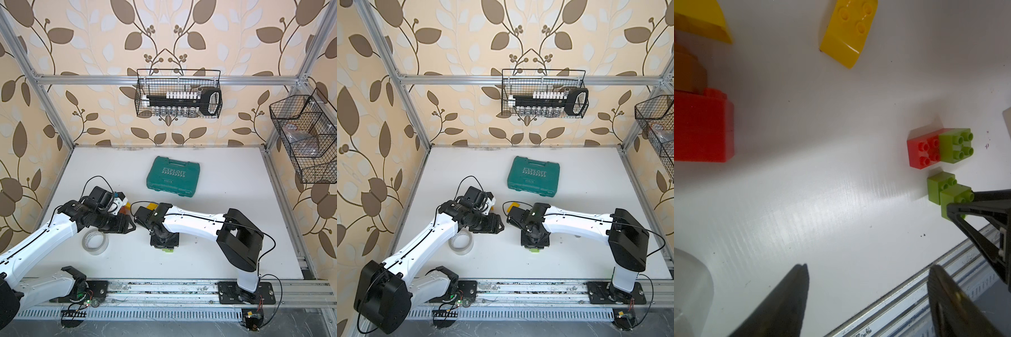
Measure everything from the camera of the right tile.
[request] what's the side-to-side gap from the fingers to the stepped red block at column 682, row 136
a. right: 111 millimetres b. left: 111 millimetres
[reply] b
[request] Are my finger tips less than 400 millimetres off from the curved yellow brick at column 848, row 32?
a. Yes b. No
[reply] a
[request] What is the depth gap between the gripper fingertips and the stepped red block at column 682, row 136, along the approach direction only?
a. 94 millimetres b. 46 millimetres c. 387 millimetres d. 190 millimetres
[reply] b
